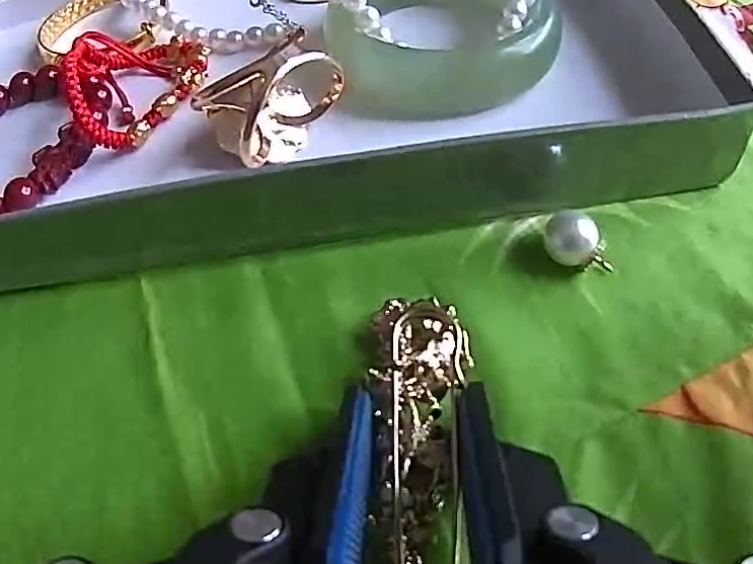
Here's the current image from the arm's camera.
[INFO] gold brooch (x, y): 418,400
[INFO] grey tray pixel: 253,205
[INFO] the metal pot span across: metal pot not found
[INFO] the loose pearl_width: 0.015 meters
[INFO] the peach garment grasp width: no peach garment visible
